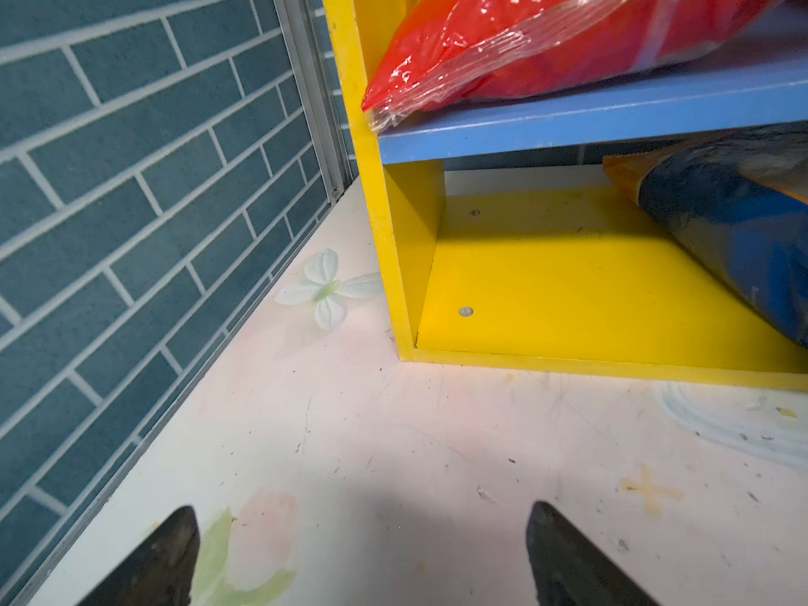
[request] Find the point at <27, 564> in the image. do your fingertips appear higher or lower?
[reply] The fingertips are higher in the image.
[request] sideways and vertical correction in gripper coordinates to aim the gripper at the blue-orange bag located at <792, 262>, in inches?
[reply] Shift 8.5 in right and 0.9 in up.
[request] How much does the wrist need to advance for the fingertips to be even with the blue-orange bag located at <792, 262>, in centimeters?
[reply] Estimated 10.9 cm.
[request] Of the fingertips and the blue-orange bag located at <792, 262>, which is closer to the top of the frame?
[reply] The blue-orange bag located at <792, 262> is nearer the top of the frame than the fingertips.
